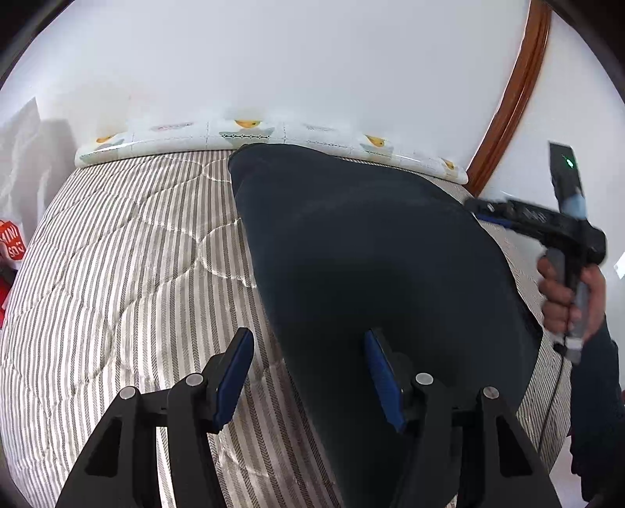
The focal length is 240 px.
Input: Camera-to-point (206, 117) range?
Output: roughly 12.4 inches
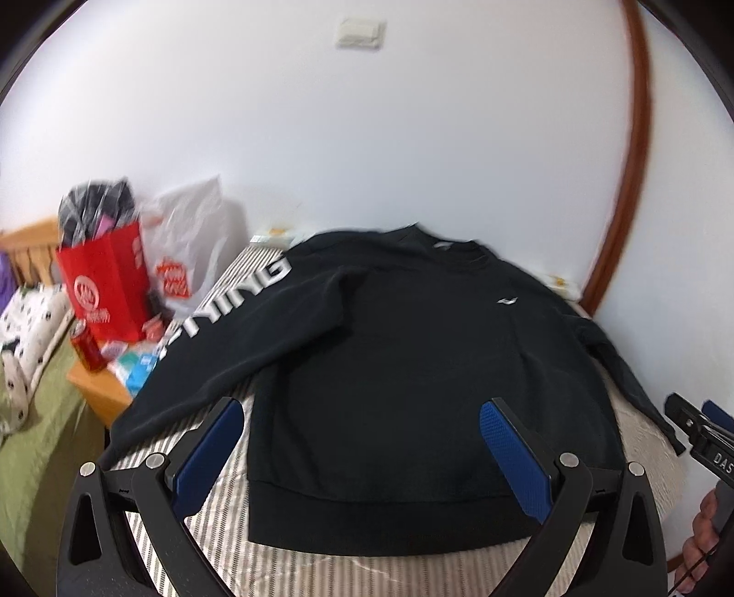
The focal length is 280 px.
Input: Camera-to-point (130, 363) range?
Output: roughly 17.9 inches
